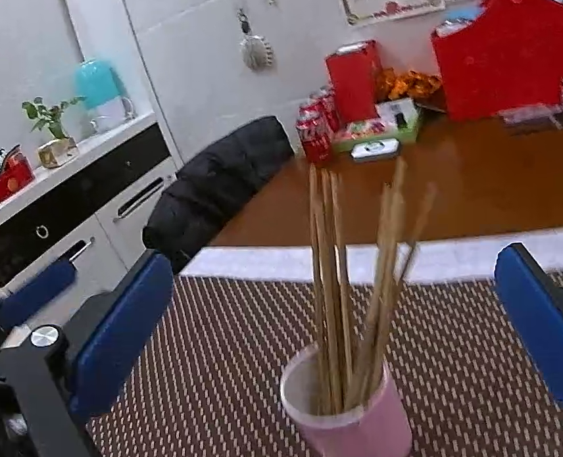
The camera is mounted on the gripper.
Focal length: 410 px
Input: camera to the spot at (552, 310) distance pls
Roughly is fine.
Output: 3 inches.
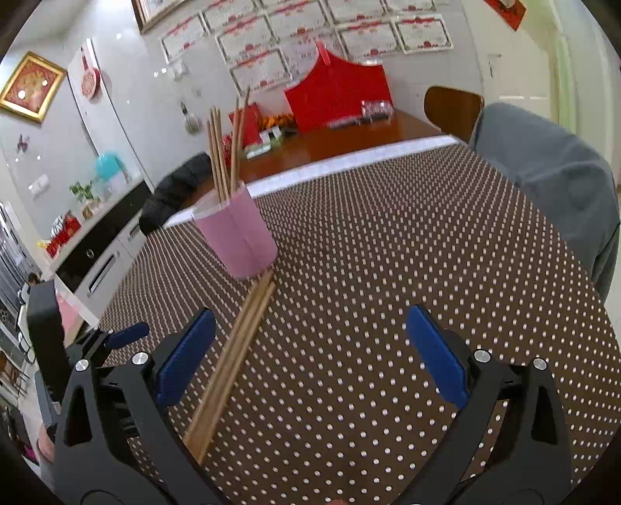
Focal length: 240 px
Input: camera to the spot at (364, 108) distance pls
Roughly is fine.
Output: 32 inches.
